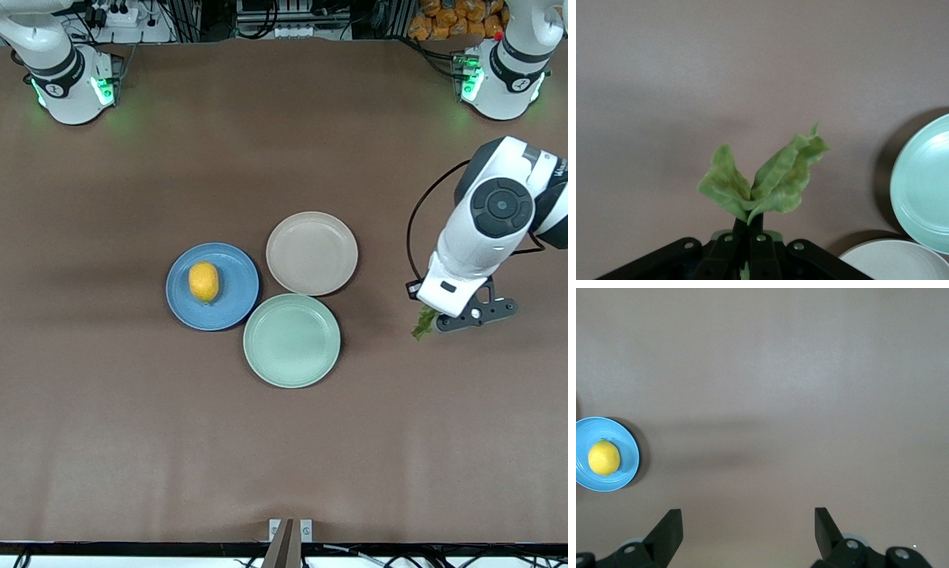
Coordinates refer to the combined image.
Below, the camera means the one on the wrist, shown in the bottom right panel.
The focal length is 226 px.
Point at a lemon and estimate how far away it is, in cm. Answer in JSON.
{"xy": [603, 457], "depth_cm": 54.0}
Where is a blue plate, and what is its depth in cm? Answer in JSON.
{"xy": [629, 463], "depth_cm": 58.7}
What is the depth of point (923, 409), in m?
0.575
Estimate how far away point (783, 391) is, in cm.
57.1
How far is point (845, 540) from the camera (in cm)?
11.0
